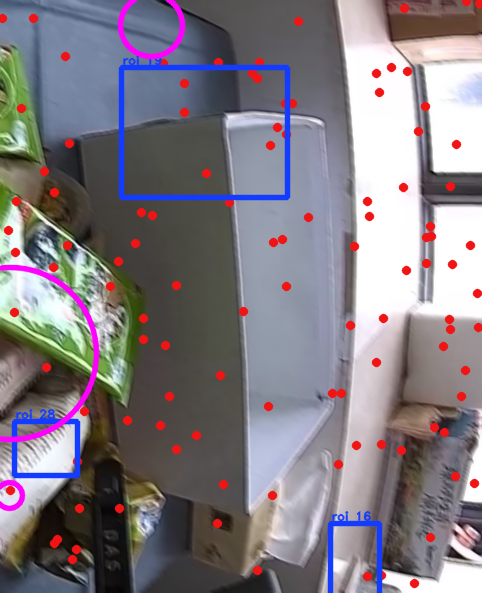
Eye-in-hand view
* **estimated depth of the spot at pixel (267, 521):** 55.9 centimeters.
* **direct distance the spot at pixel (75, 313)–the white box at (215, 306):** 9.7 centimeters.
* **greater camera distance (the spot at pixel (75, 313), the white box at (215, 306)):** The white box at (215, 306).
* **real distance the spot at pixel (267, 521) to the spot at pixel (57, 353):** 37.8 centimeters.
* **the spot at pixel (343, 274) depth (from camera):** 58.7 centimeters.
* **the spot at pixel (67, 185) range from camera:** 32.6 centimeters.
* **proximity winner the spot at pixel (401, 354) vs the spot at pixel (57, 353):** The spot at pixel (57, 353).
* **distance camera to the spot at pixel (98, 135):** 36.0 centimeters.
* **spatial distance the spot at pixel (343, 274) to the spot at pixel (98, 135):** 32.3 centimeters.
